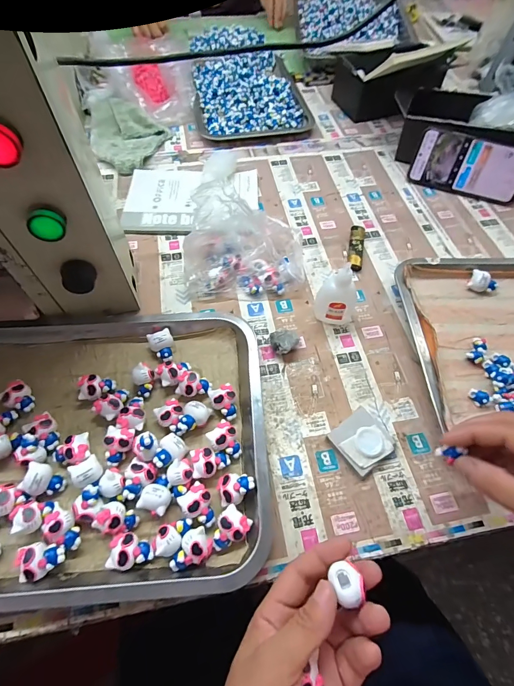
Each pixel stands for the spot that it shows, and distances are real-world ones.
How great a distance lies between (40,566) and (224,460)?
6.36 inches

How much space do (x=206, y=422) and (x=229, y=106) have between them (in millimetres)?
592

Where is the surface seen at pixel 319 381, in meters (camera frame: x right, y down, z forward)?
(0.068, 0.042, 0.379)

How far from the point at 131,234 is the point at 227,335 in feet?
0.727

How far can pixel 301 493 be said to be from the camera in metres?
0.317

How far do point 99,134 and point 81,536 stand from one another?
606 mm

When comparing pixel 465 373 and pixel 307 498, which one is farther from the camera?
pixel 465 373

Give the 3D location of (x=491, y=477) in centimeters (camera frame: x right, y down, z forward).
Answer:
(16.9, 9.7, 24.7)

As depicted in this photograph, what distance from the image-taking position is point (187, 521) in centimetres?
29.0

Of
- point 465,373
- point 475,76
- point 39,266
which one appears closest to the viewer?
point 39,266

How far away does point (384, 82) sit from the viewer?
0.602m

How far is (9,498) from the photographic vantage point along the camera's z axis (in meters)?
0.297

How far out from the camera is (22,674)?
46.1cm

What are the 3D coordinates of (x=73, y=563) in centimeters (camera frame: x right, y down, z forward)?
(-15.2, 18.2, 28.4)

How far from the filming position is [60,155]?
0.250 meters

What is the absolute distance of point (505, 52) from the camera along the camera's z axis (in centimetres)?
51.7

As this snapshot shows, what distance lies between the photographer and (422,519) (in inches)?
12.26

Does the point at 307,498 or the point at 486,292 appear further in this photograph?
the point at 486,292

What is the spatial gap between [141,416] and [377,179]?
51.1 centimetres

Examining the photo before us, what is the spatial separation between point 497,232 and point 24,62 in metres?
0.572

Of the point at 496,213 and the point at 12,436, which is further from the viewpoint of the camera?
the point at 496,213

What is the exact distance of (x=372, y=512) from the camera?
0.313 meters

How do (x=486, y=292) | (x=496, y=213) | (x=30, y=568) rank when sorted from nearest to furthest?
(x=30, y=568) → (x=486, y=292) → (x=496, y=213)
